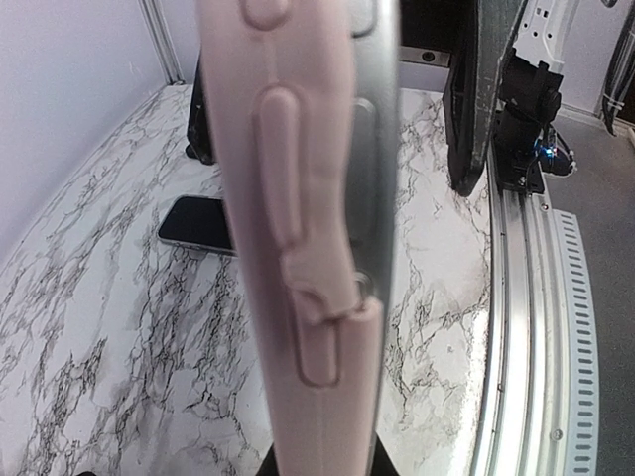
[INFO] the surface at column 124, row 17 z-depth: 541 mm
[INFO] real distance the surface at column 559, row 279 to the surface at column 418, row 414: 216 mm
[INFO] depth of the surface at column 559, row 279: 306 mm
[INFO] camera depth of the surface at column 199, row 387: 277 mm
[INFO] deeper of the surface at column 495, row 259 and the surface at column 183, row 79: the surface at column 183, row 79
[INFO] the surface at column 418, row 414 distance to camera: 248 mm
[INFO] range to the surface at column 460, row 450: 223 mm
